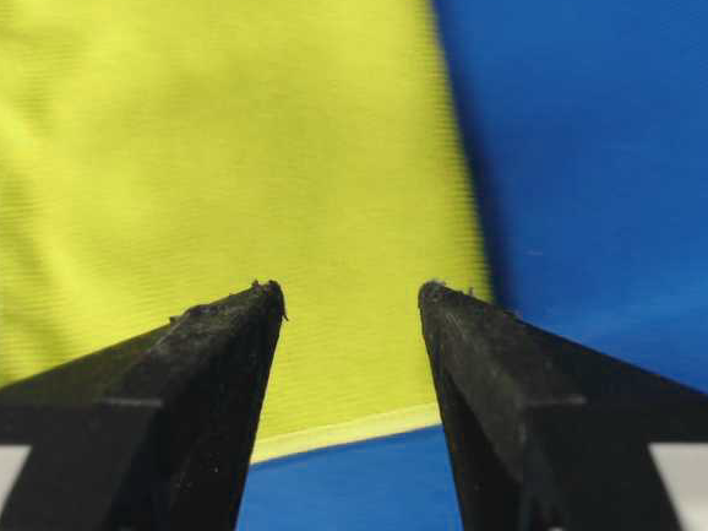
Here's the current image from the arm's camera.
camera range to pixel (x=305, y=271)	9.0 inches
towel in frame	Yes
